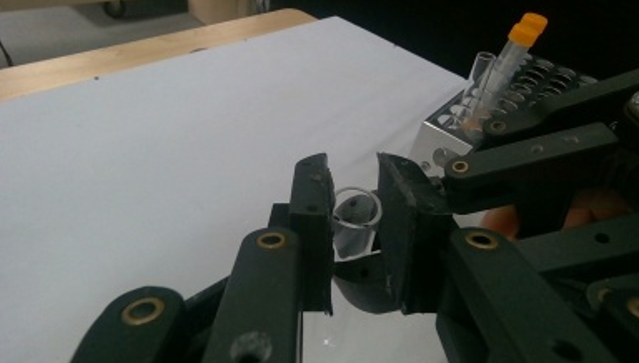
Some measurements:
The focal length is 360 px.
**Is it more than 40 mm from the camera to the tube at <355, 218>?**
yes

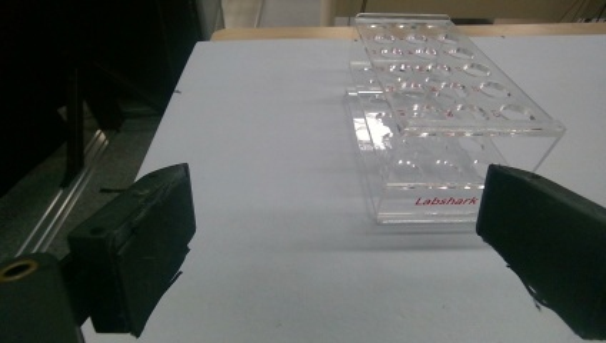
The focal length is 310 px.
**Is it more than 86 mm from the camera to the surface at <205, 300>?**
yes

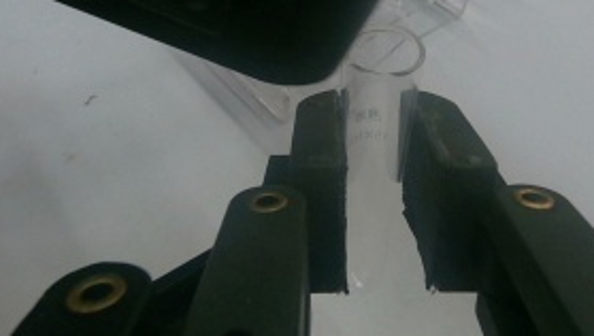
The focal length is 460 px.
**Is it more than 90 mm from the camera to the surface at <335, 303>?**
yes

